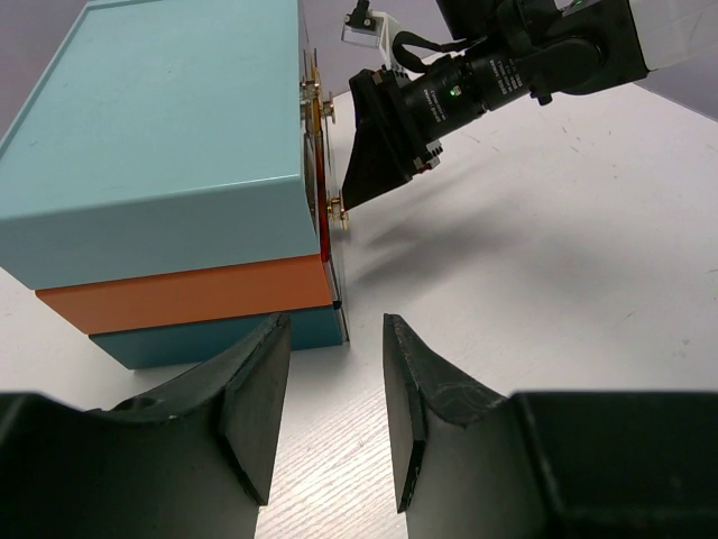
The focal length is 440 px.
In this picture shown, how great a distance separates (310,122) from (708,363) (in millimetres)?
429

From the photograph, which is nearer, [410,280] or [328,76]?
[410,280]

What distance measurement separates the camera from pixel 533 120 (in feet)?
2.122

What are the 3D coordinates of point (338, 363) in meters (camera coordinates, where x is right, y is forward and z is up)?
(-0.013, 0.450, -0.091)

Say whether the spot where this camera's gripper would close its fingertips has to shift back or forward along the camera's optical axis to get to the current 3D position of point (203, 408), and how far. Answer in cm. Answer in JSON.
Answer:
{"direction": "back", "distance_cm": 7.8}

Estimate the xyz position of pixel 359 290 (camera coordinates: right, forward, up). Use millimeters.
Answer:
(10, 500, -19)

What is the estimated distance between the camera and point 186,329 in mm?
402

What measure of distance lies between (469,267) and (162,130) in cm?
34.3

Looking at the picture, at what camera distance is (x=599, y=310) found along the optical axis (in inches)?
17.88

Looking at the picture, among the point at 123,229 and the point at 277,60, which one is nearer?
the point at 123,229

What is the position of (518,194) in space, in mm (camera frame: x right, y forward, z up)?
(215, 561, 101)

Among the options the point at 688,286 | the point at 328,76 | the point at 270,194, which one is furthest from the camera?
the point at 328,76

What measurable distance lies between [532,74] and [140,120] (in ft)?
0.973

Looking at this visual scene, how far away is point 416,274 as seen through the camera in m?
0.505

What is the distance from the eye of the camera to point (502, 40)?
335mm

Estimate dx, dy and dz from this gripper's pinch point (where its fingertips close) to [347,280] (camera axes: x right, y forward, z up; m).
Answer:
(0.002, 0.362, 0.009)

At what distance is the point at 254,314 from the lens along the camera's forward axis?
39.2 cm

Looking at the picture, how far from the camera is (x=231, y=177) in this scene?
0.277 m

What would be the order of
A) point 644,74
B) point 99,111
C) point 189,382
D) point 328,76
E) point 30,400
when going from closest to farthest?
point 30,400 → point 189,382 → point 644,74 → point 99,111 → point 328,76

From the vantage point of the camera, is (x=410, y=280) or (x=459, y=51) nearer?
(x=459, y=51)

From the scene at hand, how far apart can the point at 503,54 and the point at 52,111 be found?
1.182 feet

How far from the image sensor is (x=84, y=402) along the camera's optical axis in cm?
45.1

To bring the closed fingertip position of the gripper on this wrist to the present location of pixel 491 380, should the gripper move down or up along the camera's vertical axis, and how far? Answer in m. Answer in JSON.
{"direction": "down", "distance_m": 0.086}

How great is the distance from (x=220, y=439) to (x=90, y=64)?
1.442 ft

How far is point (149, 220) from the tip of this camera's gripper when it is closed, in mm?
195

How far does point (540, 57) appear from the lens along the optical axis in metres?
0.318

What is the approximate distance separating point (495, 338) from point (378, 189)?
0.193m
